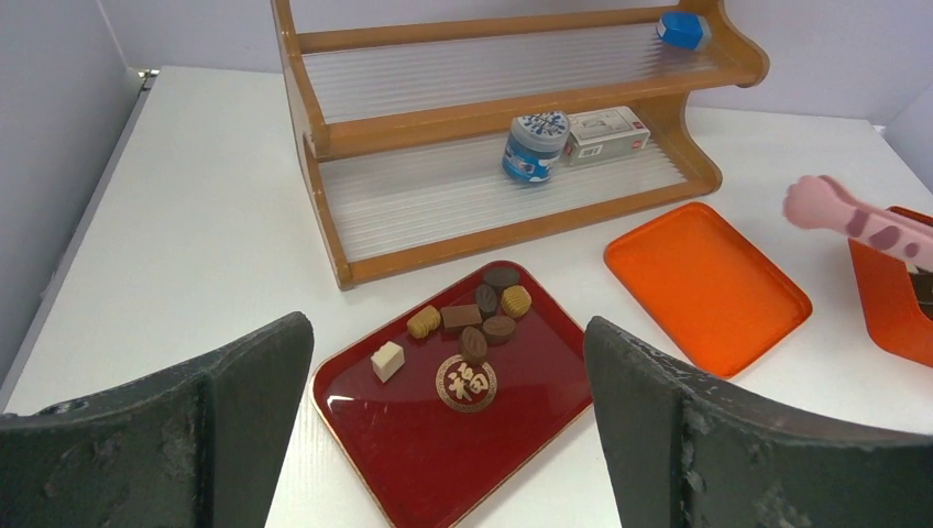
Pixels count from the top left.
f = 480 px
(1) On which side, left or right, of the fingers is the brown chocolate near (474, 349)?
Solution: It's right for the brown chocolate near (474, 349).
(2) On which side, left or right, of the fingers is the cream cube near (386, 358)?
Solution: It's left for the cream cube near (386, 358).
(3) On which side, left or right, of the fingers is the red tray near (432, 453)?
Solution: It's left for the red tray near (432, 453).
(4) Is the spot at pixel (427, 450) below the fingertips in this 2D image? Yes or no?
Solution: Yes.
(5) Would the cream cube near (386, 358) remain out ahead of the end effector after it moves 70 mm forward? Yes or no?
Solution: yes
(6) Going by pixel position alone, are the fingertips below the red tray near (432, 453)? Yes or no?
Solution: No.
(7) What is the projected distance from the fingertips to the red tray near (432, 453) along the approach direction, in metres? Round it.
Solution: 0.05 m in the pointing direction.
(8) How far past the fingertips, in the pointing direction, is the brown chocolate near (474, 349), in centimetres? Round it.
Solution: Roughly 14 cm.
